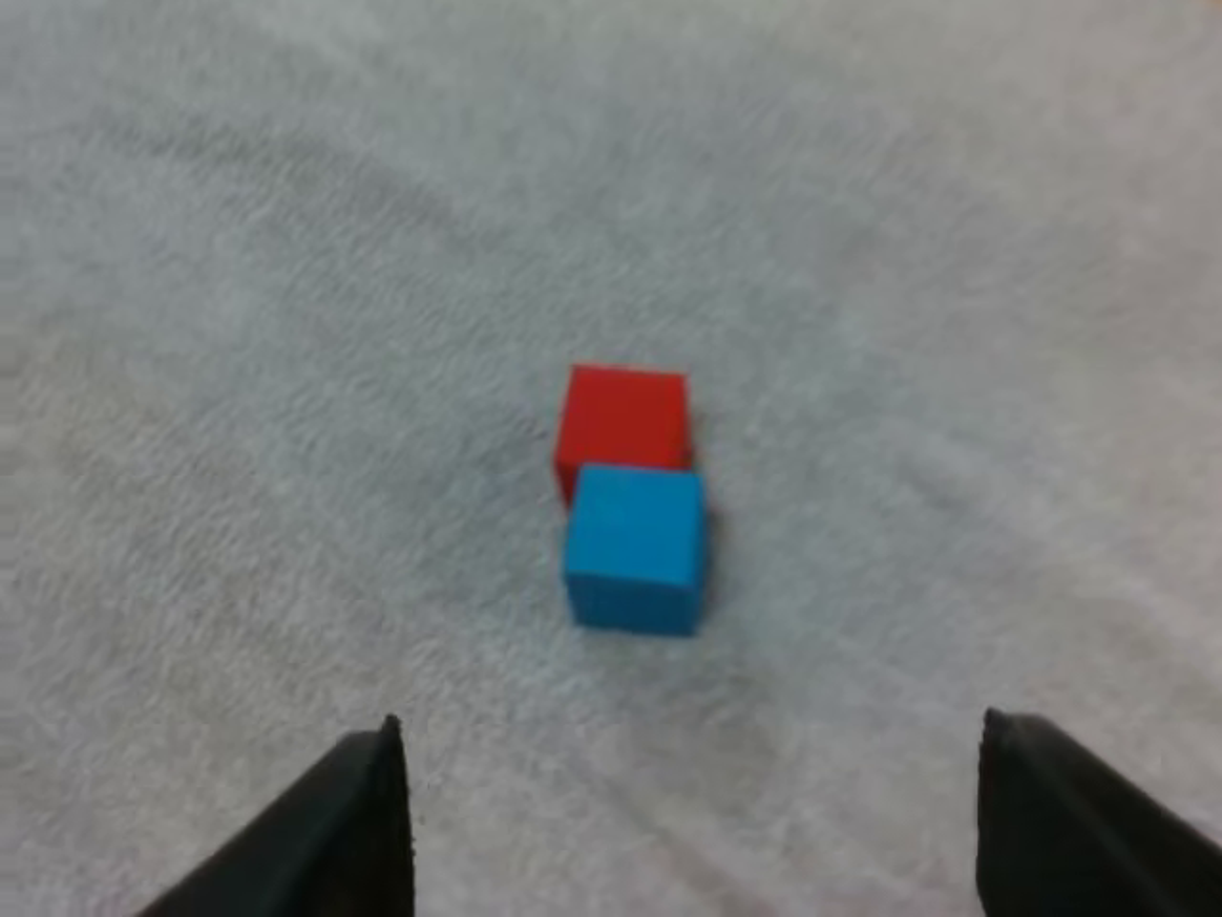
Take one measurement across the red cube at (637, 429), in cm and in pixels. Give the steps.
Actual span ≈ 4.1 cm
Opposite edges: (557, 436), (691, 425)
Span in the image = √((691 − 557)² + (436 − 425)²) = 134 px
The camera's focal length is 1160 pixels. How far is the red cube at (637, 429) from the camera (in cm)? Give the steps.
Distance from the camera = focal length × actual span ÷ span in the image = 1160 × 4.1 ÷ 134 = 35.5 cm
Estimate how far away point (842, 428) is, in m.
0.408
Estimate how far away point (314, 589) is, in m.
0.388
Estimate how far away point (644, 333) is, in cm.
43.5
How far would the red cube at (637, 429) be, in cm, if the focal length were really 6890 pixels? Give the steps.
Distance from the camera = focal length × actual span ÷ span in the image = 6890 × 4.1 ÷ 134 = 210.8 cm
